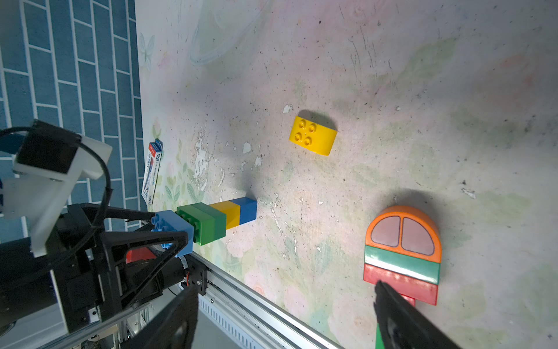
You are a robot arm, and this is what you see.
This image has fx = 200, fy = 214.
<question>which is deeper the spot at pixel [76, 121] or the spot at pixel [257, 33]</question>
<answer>The spot at pixel [76, 121]</answer>
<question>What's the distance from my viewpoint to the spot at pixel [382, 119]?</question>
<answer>8.5 in</answer>
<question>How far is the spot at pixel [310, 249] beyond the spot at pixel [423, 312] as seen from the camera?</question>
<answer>3.1 in</answer>
